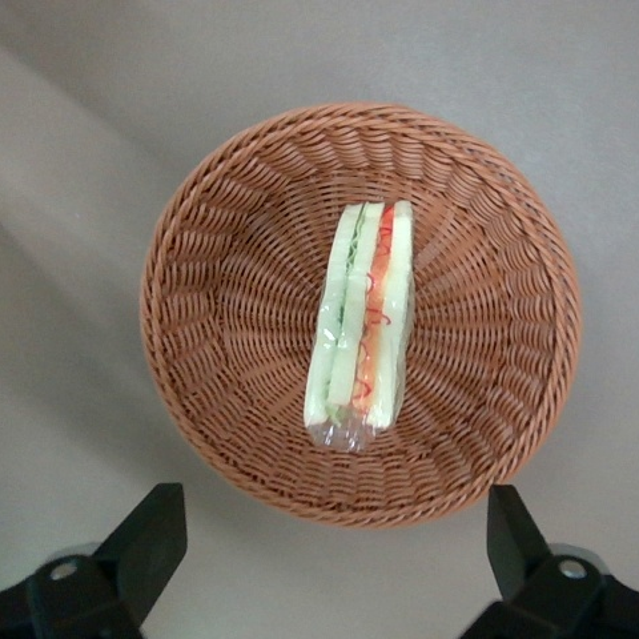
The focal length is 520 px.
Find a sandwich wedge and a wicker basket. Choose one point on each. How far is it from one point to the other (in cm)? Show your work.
Sandwich wedge: at (364, 321), depth ≈ 29.4 cm
Wicker basket: at (217, 321), depth ≈ 39.3 cm
Offset in the image plane ≈ 11.4 cm
Depth offset = 39.3 − 29.4 = 9.9 cm
Total distance = √(offset in the image plane² + depth offset²) = √(11.4² + 9.9²) = 15.1 cm
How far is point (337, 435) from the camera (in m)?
0.277
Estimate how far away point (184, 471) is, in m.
0.446
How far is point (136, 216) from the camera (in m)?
0.385
